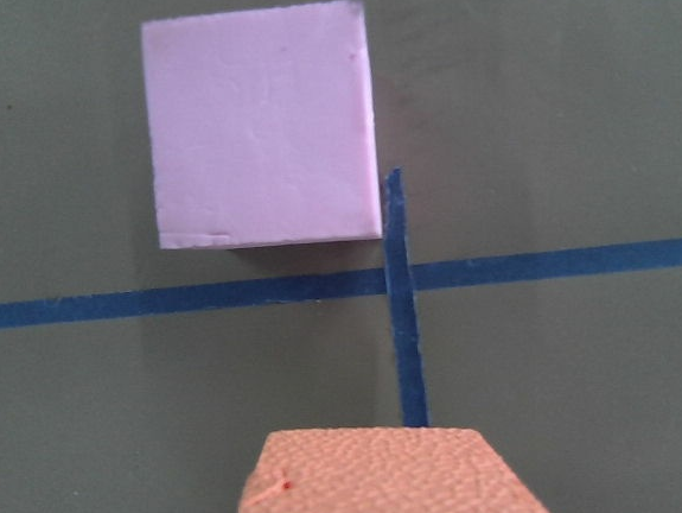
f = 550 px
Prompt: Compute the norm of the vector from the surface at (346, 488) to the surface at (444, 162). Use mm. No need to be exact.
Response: 137 mm

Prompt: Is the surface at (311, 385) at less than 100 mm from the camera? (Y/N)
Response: N

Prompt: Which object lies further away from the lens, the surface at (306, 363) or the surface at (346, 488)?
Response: The surface at (306, 363)

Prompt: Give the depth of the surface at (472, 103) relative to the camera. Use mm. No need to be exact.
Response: 203 mm

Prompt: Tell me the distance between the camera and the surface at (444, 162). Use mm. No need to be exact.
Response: 204 mm

